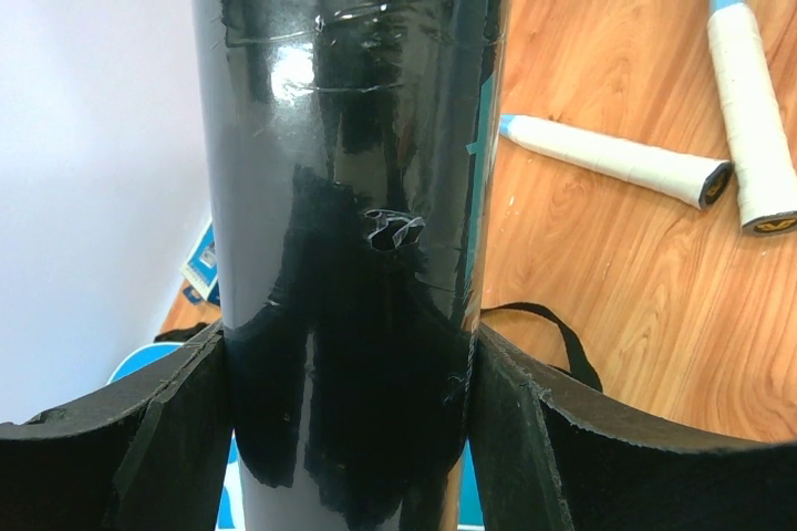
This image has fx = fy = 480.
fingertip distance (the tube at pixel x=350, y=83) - 8.5 cm
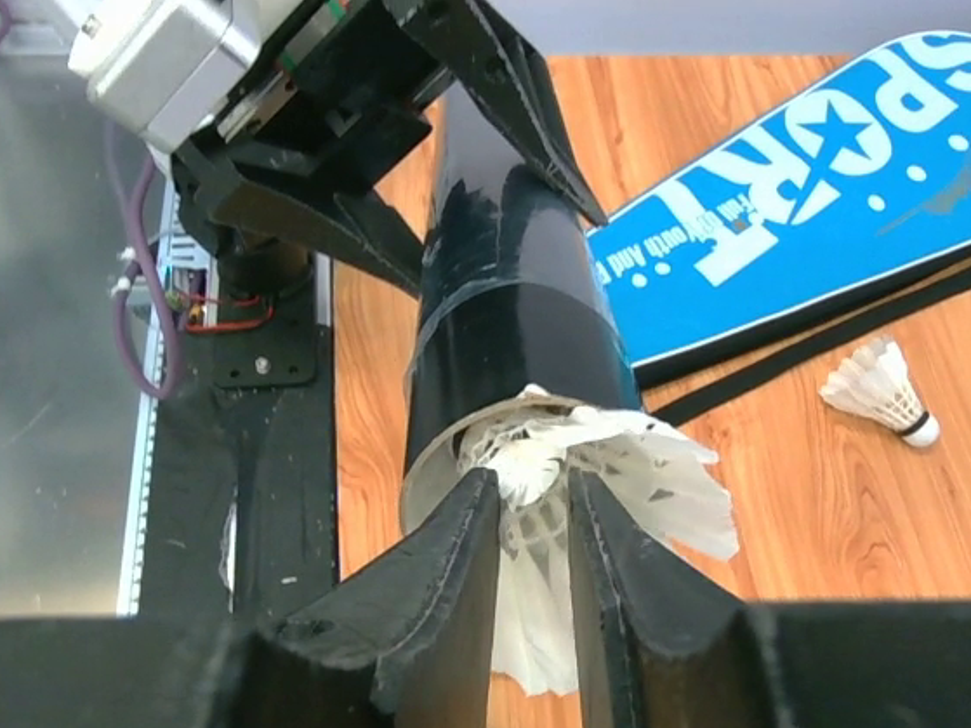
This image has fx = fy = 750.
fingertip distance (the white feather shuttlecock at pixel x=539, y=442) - 1.1 cm
